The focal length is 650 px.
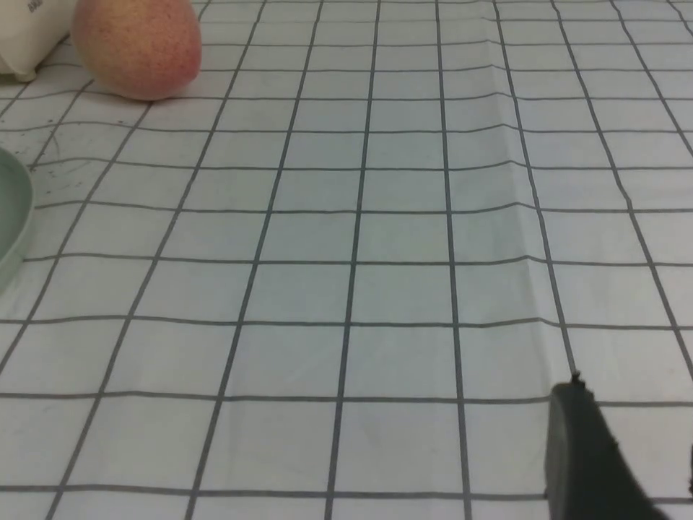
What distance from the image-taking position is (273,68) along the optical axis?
467 millimetres

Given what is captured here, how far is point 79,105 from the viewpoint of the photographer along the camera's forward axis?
439 mm

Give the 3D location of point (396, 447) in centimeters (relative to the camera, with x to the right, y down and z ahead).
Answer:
(1.8, 6.9, 23.7)

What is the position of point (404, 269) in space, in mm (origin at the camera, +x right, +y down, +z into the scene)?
(27, 5, 307)

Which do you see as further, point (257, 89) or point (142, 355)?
point (257, 89)

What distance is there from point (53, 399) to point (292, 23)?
359 millimetres

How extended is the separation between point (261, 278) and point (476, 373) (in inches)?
4.37

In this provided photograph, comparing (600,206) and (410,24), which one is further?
(410,24)

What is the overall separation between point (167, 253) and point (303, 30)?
0.257 metres

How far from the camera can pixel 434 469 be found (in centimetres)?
23.0

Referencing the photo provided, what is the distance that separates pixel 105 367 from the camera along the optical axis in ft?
0.907

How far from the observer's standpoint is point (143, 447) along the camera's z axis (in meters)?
0.246

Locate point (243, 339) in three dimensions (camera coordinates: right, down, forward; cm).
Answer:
(-4.4, 3.4, 28.2)

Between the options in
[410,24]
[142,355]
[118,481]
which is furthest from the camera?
[410,24]

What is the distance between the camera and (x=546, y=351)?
10.43 inches

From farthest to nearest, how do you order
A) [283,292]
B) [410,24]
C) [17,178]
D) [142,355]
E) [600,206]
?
[410,24]
[17,178]
[600,206]
[283,292]
[142,355]

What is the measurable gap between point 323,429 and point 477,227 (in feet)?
0.444

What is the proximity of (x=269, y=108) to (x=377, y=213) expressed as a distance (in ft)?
0.431

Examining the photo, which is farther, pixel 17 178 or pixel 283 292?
pixel 17 178

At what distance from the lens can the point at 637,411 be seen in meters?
0.240

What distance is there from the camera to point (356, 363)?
267 mm

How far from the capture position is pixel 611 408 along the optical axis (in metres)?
0.242

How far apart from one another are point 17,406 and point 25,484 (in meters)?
0.037
